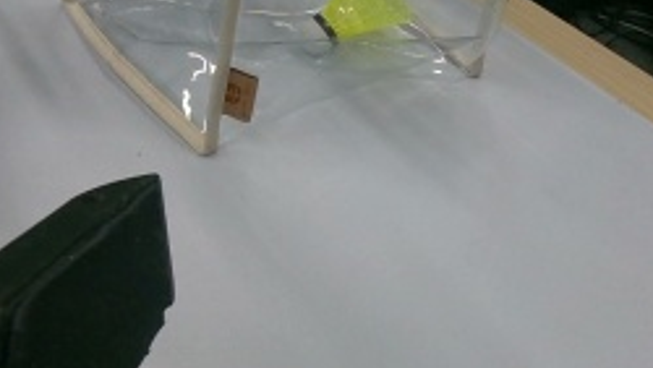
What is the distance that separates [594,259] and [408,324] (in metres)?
0.121

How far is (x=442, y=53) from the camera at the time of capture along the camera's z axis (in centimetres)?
45.0

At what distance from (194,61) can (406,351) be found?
0.835 feet

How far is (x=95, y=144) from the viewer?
357 mm

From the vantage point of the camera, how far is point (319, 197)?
1.107ft

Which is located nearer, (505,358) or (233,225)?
(505,358)

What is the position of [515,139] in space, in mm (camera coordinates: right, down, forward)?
(133, -31, 383)

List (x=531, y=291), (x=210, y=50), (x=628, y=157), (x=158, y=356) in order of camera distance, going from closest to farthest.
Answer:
(x=158, y=356) < (x=531, y=291) < (x=628, y=157) < (x=210, y=50)

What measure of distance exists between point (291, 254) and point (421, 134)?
13.1 centimetres

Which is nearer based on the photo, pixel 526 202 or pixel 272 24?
pixel 526 202

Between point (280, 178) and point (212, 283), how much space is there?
8.0cm

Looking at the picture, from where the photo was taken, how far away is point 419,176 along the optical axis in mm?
354

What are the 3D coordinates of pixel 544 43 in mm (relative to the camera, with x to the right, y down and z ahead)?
(206, -133, 511)

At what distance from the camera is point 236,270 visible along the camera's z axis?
30.0cm

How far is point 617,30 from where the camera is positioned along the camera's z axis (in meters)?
1.694

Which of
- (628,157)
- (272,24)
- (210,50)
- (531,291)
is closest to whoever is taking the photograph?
(531,291)

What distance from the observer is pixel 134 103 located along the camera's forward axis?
1.264ft

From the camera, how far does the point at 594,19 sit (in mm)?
1725

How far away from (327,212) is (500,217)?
10.3 cm

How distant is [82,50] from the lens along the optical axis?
0.419m

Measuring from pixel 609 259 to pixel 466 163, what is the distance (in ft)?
0.347

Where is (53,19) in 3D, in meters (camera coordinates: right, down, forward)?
(-0.200, -0.123, 0.442)
